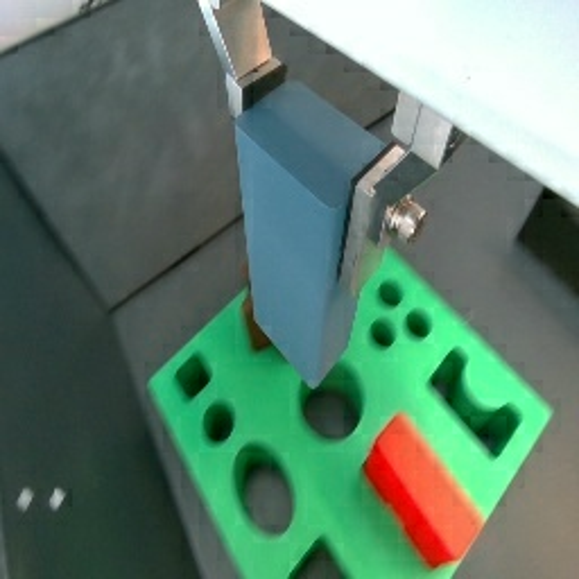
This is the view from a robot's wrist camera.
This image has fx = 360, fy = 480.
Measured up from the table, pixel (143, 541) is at 2.0 inches.
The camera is 12.8 inches above the table.
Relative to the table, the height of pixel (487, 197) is 0.0 inches.
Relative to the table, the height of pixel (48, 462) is 4.5 inches.
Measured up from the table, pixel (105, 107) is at 4.5 inches.
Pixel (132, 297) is 0.0 inches above the table.
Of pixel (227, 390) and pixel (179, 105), pixel (227, 390) is lower.
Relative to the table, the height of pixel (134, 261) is 0.9 inches.
